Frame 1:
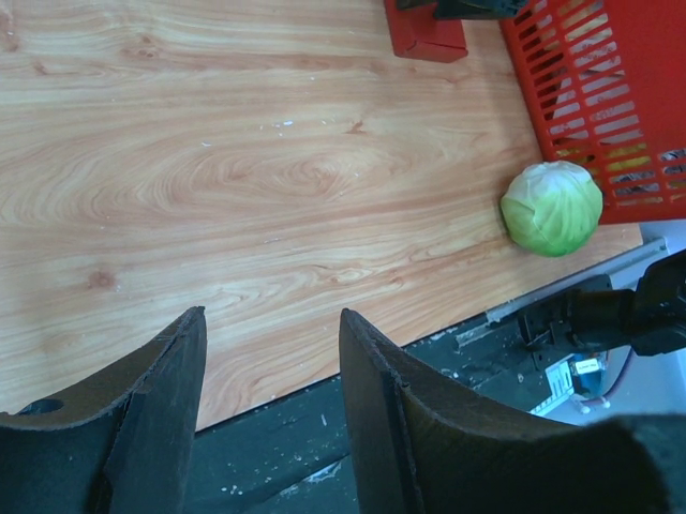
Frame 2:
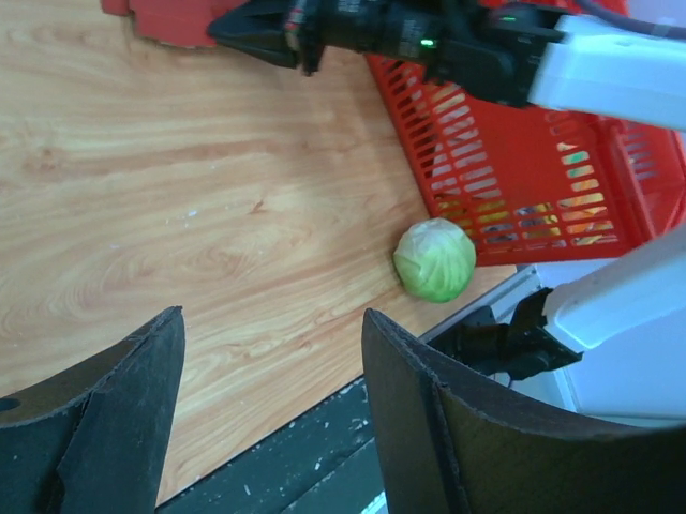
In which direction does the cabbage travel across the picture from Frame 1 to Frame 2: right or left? left
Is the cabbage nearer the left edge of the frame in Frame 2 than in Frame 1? yes
